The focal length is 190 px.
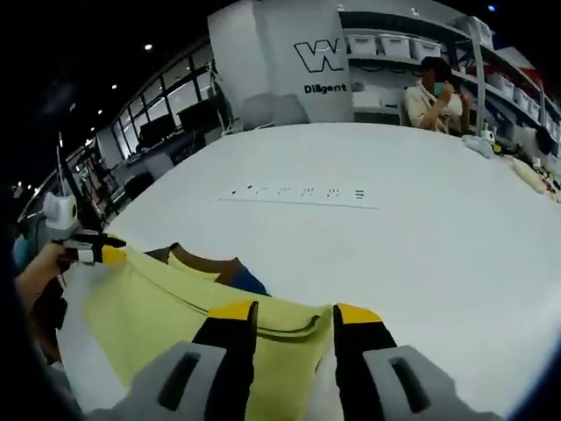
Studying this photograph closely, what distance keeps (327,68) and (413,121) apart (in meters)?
1.450

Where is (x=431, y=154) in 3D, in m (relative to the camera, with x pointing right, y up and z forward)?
(0.379, 0.176, 0.370)

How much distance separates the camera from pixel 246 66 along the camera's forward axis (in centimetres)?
161.5

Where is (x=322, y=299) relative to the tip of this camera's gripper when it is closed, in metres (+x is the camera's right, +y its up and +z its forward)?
(0.018, -0.019, 0.033)

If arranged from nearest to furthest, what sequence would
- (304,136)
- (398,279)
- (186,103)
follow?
(398,279), (304,136), (186,103)

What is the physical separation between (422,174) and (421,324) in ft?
1.003

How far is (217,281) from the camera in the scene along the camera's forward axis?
0.187 m

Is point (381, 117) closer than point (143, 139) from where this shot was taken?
Yes

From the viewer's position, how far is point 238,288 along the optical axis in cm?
17.7

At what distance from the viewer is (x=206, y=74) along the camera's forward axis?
2343 mm

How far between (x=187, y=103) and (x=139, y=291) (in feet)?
13.210

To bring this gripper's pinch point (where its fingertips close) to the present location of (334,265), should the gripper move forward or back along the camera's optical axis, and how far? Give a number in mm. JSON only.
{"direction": "forward", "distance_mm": 60}

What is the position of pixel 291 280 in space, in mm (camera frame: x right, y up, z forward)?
(0, -62, 183)

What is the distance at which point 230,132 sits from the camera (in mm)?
1941

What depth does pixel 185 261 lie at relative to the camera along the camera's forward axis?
21.8 cm

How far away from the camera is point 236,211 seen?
0.296 metres

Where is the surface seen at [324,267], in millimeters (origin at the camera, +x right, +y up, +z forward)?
(35, -50, 189)

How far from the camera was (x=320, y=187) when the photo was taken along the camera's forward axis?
1.023ft

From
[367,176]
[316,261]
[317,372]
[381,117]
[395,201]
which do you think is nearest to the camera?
[317,372]

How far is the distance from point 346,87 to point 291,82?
0.705 metres

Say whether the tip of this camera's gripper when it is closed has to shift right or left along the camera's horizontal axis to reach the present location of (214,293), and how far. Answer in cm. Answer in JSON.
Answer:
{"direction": "left", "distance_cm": 9.2}

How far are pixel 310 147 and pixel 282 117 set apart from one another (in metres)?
1.473

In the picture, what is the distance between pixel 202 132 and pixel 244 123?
0.565m

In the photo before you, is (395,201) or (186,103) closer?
(395,201)

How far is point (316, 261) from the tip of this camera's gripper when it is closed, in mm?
70

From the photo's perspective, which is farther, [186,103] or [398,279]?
[186,103]

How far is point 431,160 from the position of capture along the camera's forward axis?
1.136 ft
